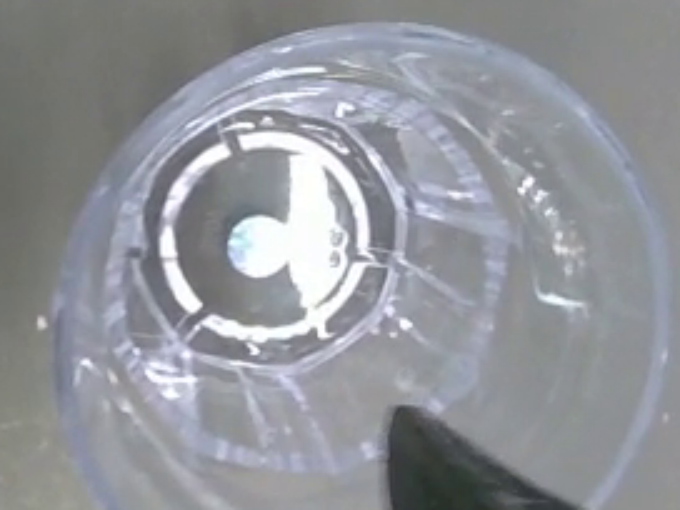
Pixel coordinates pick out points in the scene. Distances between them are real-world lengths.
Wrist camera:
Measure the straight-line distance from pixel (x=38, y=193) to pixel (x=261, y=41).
5.6 centimetres

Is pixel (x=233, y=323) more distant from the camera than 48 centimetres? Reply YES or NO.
NO

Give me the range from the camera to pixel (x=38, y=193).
20.1 centimetres

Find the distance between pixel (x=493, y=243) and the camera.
22.7 centimetres

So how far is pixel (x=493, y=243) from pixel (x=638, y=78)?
4.7 centimetres

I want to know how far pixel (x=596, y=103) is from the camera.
22.7 centimetres

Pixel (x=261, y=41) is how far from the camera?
20.6 centimetres

